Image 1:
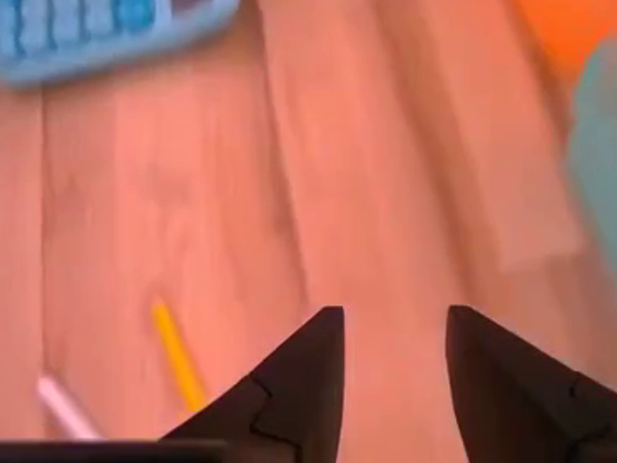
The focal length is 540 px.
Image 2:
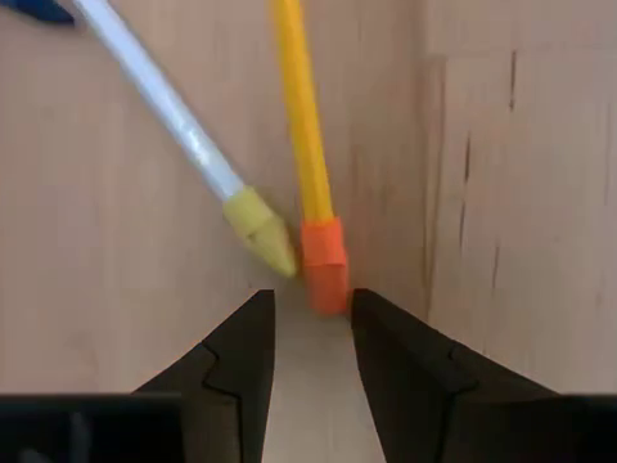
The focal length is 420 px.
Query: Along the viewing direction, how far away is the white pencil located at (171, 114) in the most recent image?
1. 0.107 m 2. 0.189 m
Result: 1.
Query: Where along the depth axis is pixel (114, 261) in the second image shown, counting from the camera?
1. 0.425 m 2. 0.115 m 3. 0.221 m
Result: 2.
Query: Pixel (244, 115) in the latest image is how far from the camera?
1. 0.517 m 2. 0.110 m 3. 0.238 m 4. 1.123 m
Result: 2.
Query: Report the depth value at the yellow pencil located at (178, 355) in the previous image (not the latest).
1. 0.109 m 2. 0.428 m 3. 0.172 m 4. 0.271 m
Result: 4.
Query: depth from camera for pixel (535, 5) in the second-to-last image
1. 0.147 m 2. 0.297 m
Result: 2.
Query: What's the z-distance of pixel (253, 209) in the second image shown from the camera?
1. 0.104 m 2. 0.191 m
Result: 1.
